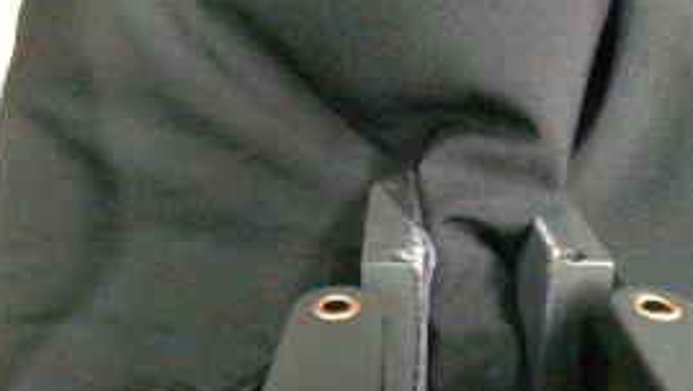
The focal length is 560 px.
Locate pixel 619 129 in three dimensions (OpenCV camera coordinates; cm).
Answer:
(4.9, -1.2, 9.5)

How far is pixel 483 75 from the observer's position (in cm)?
8.4

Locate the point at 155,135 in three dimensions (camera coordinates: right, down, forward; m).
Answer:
(-0.033, -0.011, 0.102)

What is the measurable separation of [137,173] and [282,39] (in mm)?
34

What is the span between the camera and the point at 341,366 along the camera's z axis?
61 mm

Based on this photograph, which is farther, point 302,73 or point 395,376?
point 302,73

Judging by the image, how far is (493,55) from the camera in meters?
0.09

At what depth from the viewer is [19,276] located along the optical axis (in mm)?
101

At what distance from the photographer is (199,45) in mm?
102

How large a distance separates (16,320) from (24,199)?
0.02 metres

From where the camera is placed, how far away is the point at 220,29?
10.4 cm

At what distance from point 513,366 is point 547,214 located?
23 millimetres

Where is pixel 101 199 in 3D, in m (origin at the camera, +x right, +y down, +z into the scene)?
(-0.042, 0.001, 0.104)

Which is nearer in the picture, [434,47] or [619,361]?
[619,361]

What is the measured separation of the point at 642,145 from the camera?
0.310 feet

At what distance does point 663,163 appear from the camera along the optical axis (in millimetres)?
93

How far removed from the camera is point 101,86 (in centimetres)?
10.3

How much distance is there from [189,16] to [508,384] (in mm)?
83

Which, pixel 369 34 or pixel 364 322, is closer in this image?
pixel 364 322

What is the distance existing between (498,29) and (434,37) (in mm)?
10
